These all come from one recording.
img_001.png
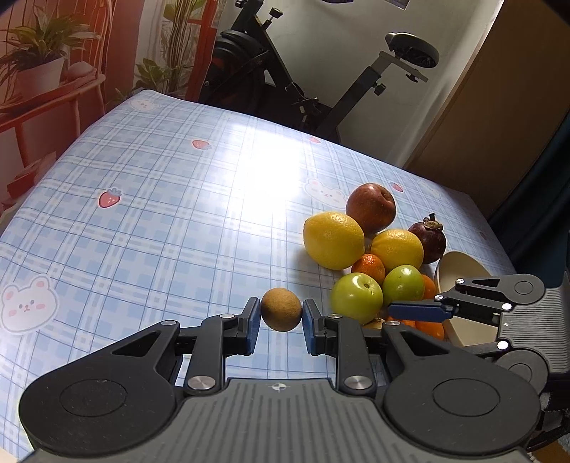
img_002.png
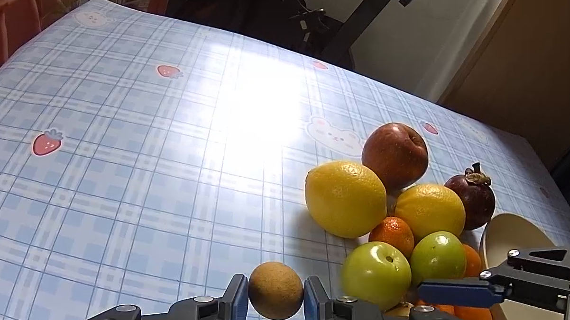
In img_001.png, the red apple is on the right.
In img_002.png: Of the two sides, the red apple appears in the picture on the right.
